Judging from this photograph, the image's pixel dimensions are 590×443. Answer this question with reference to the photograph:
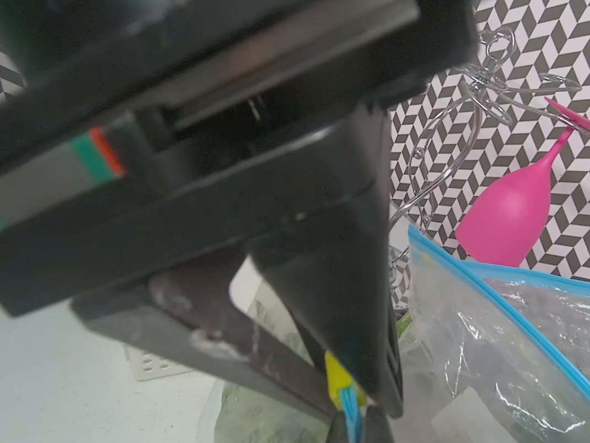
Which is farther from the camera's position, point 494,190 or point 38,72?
point 494,190

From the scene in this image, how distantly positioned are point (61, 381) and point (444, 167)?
614 mm

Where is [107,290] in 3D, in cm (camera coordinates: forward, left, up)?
(6.9, 3.3, -1.1)

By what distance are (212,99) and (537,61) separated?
608 mm

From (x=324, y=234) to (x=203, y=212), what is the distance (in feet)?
0.062

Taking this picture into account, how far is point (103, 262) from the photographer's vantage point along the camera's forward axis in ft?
0.202

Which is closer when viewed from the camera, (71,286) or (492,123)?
(71,286)

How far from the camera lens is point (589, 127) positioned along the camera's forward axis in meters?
0.465

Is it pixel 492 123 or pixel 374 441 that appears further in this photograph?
pixel 492 123

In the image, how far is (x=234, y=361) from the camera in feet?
0.274

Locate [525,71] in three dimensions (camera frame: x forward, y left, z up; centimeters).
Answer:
(51.3, -34.1, 20.6)

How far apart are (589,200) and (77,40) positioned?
0.619m

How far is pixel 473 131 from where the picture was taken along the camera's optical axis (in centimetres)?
58.6

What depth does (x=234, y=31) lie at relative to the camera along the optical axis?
0.046 meters

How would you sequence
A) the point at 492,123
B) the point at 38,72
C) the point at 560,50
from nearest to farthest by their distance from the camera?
the point at 38,72 < the point at 560,50 < the point at 492,123

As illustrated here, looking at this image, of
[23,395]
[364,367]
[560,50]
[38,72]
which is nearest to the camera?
[38,72]

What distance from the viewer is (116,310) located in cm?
7.1

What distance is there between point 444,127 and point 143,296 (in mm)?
658

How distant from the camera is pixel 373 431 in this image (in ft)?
0.247

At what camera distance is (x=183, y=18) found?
0.150 ft

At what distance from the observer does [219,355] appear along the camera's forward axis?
0.271 ft

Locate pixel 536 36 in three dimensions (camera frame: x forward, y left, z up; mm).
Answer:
(493, -344, 245)

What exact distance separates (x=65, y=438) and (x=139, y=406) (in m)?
0.062
